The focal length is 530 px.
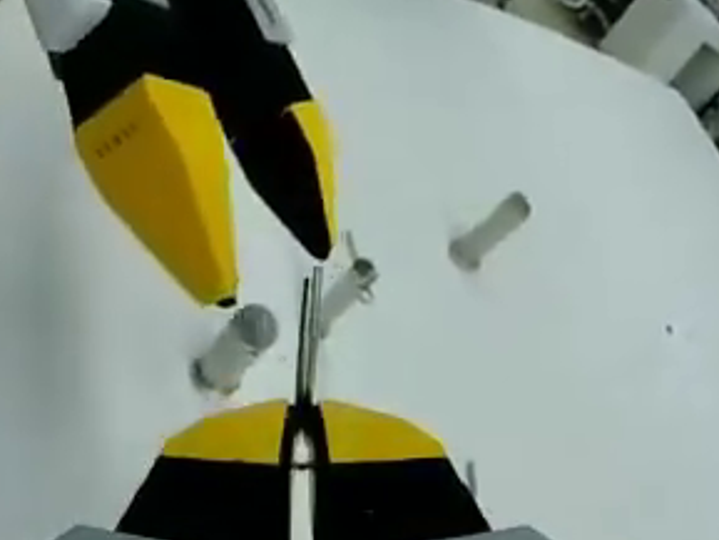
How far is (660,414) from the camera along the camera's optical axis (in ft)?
1.291

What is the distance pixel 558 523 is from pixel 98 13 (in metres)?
0.354

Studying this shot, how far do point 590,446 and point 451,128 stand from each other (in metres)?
0.285

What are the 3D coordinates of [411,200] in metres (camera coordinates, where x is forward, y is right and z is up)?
(0.372, 0.038, 0.049)

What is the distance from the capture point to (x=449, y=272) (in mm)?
354

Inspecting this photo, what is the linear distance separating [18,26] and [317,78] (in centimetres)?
23.3

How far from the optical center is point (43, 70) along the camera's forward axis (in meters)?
0.275

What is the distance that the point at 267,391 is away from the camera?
0.840ft

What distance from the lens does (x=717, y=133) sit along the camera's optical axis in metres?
3.350

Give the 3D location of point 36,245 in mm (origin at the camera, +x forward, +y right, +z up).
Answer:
(228, -160, 7)

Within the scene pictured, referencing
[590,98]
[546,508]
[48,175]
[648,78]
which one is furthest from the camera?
[648,78]

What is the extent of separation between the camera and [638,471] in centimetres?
35.0

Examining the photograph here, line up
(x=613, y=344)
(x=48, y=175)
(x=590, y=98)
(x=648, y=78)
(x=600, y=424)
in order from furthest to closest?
(x=648, y=78) > (x=590, y=98) > (x=613, y=344) > (x=600, y=424) > (x=48, y=175)

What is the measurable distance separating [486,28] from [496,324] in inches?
16.43

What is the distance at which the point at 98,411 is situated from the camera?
21.1cm

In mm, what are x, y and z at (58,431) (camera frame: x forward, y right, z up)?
(197, -127, -77)

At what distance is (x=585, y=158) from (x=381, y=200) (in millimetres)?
310

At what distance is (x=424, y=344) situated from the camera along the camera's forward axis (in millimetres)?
316

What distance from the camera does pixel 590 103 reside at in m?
0.634

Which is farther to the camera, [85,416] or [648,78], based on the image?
[648,78]

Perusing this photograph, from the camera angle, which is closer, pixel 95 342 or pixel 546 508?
pixel 95 342

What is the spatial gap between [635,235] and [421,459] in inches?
20.36

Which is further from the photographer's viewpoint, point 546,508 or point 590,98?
point 590,98
